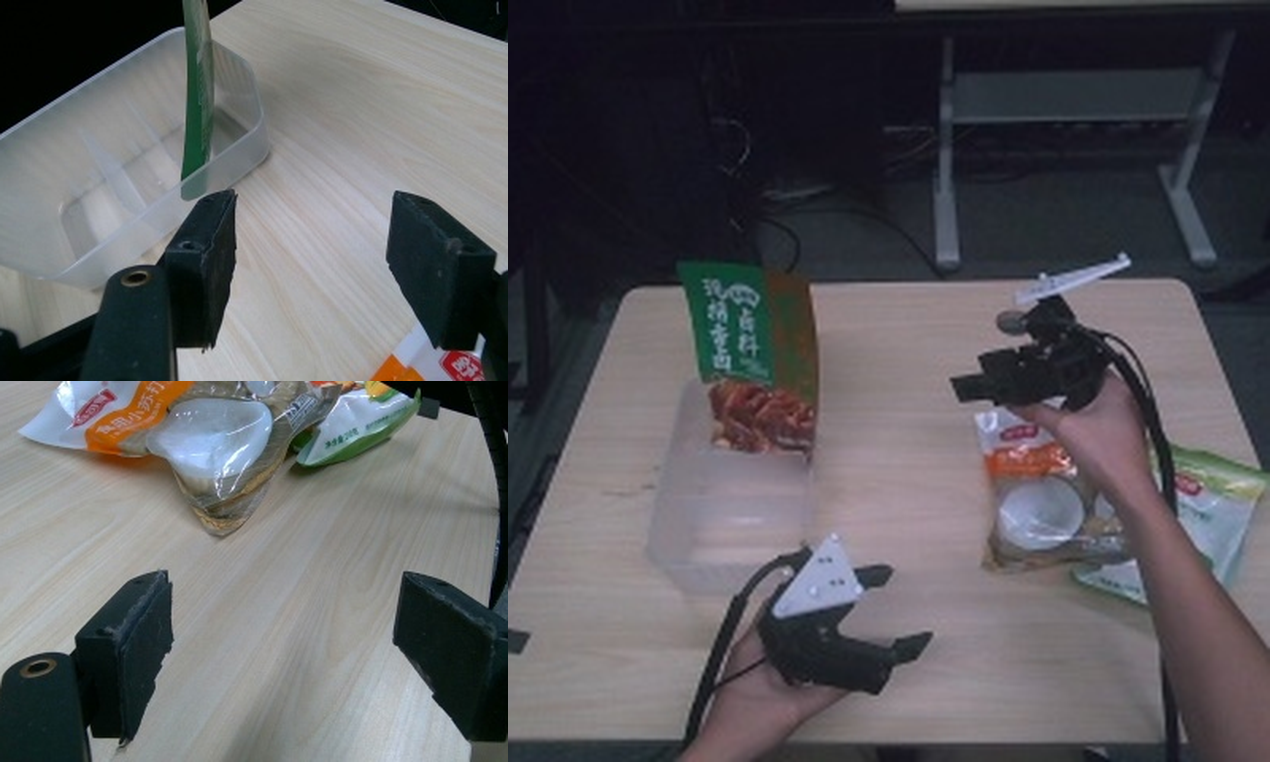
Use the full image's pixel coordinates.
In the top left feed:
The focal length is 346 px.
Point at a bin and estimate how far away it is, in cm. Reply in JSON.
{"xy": [100, 181], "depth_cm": 37.7}
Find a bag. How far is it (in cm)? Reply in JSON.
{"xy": [199, 96], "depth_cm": 24.6}
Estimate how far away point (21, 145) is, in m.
0.316
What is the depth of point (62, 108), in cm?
32.2
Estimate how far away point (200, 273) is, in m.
0.070
